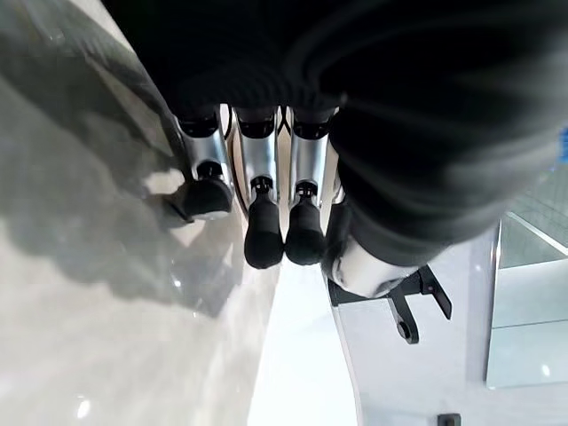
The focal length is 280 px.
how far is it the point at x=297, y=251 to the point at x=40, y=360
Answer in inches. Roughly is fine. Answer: 3 in.
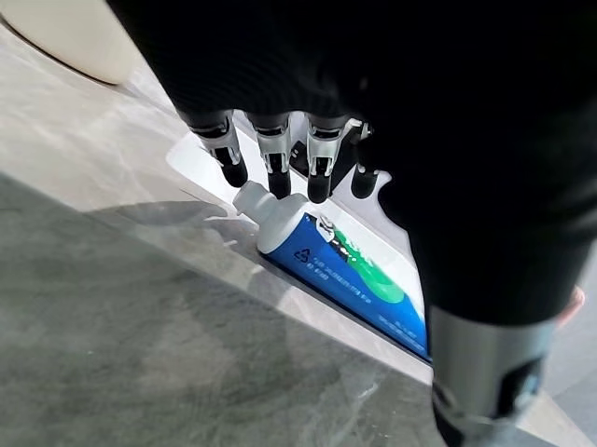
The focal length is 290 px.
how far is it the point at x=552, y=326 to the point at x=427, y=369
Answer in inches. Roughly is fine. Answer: 7 in.
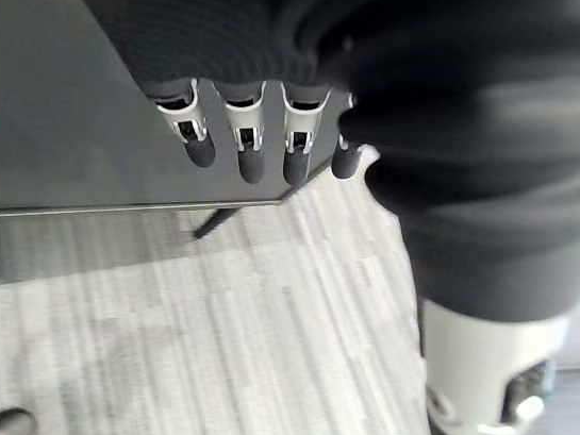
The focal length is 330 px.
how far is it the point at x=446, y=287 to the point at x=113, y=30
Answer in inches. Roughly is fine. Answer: 4 in.
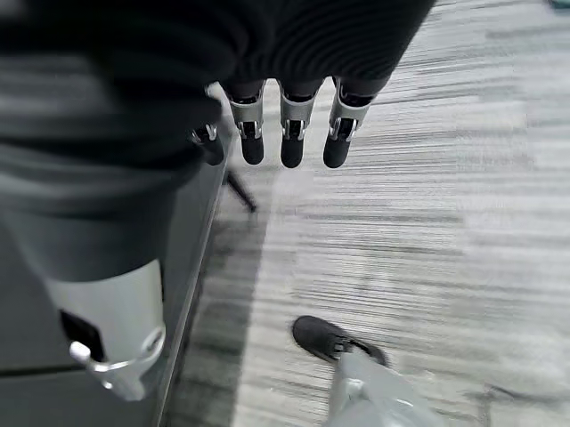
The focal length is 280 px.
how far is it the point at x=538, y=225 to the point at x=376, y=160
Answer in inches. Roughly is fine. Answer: 14 in.
